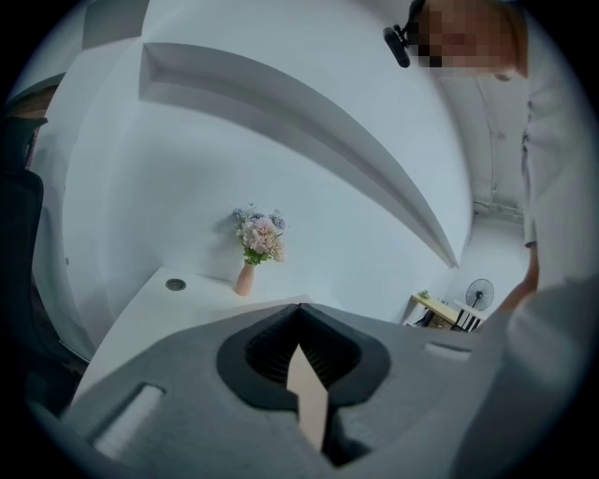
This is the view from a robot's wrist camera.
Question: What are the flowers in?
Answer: The flowers are in a vase.

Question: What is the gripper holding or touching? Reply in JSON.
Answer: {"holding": "a flat, light tan piece with a pointed end"}

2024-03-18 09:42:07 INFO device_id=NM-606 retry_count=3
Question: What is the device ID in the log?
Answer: The device ID is NM-606.

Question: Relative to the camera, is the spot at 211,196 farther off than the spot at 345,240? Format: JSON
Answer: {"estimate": false}

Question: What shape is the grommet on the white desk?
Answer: The grommet is round.

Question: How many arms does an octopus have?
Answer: An octopus has eight arms.

